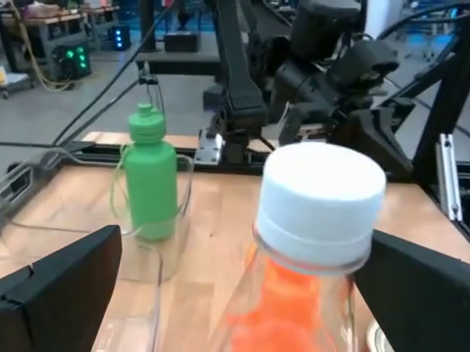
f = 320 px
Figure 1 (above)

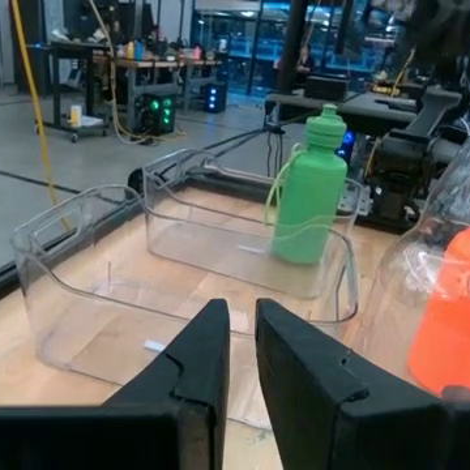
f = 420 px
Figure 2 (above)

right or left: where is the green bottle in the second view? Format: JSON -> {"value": "right"}
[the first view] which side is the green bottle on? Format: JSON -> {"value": "left"}
